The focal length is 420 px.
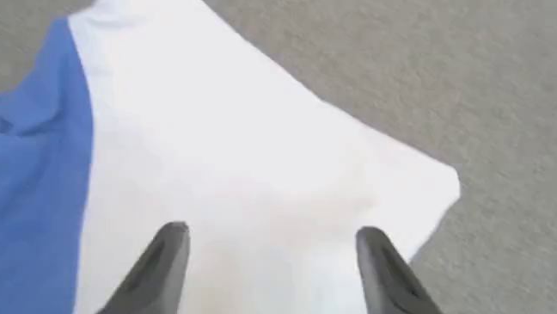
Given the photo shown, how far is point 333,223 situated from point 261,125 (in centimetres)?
5.7

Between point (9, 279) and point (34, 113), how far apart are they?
7.1cm

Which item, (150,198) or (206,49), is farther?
(206,49)

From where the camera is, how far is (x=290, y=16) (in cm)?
22.7

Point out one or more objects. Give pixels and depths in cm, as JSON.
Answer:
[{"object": "white cloth", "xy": [238, 173], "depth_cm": 19.4}]

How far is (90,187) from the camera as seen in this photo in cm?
18.1

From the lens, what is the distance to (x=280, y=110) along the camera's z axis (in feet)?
0.670

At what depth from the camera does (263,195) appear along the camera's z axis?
0.624 feet

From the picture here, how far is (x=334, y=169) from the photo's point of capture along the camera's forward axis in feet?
0.638

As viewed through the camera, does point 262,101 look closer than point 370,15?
Yes

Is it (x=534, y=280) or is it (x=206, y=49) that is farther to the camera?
(x=206, y=49)

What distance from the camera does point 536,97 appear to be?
0.716 ft

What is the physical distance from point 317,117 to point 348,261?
68 mm

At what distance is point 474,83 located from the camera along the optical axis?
0.219 metres

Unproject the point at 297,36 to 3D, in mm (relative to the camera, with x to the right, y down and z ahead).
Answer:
(10, -61, 223)

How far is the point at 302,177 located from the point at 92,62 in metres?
0.112

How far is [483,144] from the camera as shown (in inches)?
8.09

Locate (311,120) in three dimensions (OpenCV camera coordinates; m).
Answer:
(0.016, -0.017, 0.203)
